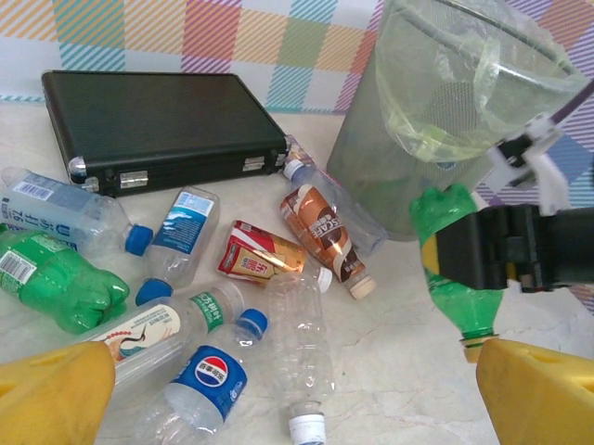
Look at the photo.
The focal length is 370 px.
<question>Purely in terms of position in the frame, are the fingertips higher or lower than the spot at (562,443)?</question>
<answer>In the frame, the fingertips appear higher than the spot at (562,443).</answer>
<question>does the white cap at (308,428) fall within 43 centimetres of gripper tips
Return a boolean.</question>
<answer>True</answer>
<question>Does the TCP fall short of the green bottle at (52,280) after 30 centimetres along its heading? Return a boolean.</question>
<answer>False</answer>
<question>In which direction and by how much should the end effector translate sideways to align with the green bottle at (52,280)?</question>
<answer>Roughly 206 millimetres left for the green bottle at (52,280).</answer>
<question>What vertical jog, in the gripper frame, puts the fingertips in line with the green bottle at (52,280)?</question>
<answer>The up/down move of the end effector in its own frame that lines it up with the green bottle at (52,280) is 108 millimetres down.</answer>
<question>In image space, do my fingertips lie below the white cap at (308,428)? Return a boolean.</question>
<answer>False.</answer>
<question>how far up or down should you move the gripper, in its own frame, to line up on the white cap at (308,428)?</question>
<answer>The up/down move of the end effector in its own frame that lines it up with the white cap at (308,428) is 215 millimetres down.</answer>
